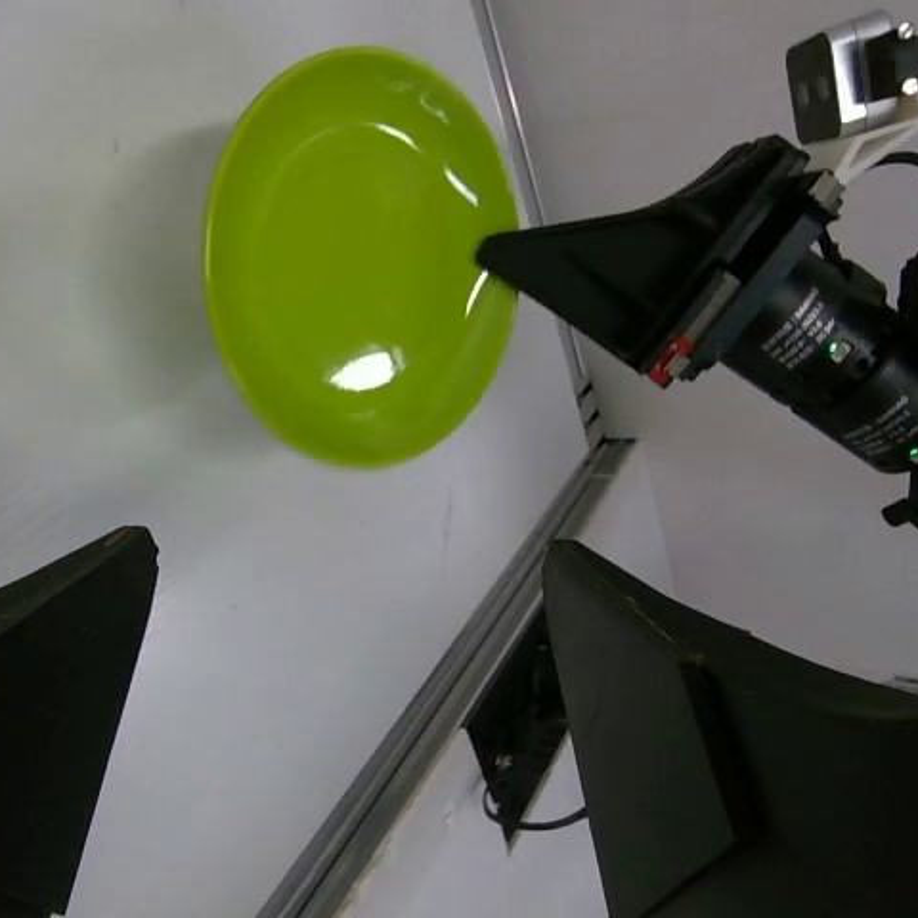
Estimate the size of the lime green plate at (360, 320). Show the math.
Physical size ~ 14.6 cm
Edge pixels: (360, 48), (360, 465)
Size in pixels = 465 - 48 = 417 px
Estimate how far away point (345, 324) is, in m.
0.289
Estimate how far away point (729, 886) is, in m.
0.074
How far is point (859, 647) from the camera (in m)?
0.739
